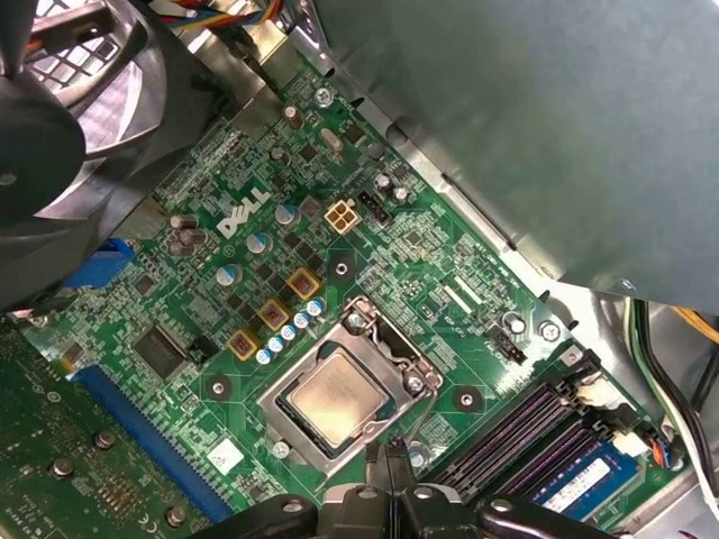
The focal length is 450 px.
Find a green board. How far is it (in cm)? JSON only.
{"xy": [422, 266], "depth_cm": 18.4}
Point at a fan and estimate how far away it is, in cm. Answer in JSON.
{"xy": [81, 210], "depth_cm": 13.6}
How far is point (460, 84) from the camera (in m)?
0.100
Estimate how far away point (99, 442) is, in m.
0.169
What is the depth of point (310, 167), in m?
0.185
